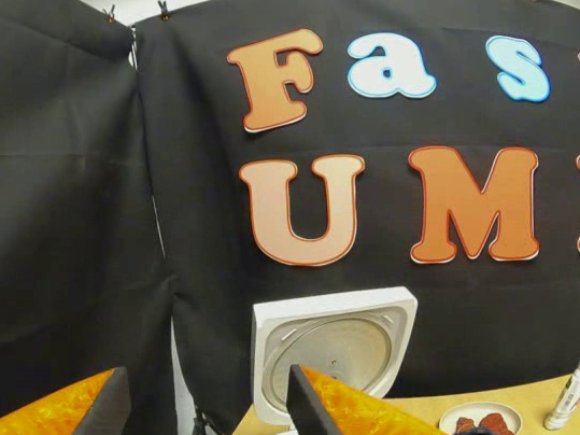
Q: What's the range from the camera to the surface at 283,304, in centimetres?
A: 42.5 cm
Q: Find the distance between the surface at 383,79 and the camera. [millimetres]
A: 842 mm
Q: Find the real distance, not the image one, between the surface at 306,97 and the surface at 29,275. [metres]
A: 0.835 m
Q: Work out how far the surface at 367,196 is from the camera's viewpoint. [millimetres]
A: 862 mm
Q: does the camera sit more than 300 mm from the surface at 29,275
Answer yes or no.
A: Yes
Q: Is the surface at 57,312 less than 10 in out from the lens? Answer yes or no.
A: No
